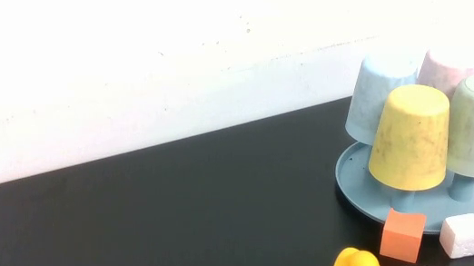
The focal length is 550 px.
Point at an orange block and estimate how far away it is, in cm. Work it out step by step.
Location: (403, 231)
Opposite edges: (396, 258), (407, 214)
Size in pixels = sqrt((407 - 396)**2 + (258 - 214)**2) = 45 px
Physical size ~ 4.7 cm
Distance from the camera = focal length * physical size / size in pixels = 550 * 4.7 / 45 = 57.4 cm
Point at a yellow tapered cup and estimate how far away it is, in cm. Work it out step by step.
Location: (407, 161)
Opposite edges: (405, 190), (413, 84)
Size in pixels = sqrt((413 - 405)**2 + (190 - 84)**2) = 106 px
Physical size ~ 11.0 cm
Distance from the camera = focal length * physical size / size in pixels = 550 * 11.0 / 106 = 57.1 cm
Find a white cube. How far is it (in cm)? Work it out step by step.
Location: (464, 231)
Opposite edges: (460, 215), (466, 255)
Size in pixels = sqrt((466 - 460)**2 + (255 - 215)**2) = 40 px
Physical size ~ 4.1 cm
Distance from the camera = focal length * physical size / size in pixels = 550 * 4.1 / 40 = 56.4 cm
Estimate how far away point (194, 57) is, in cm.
66.7
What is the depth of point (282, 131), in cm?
75.0
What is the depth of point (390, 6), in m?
0.79
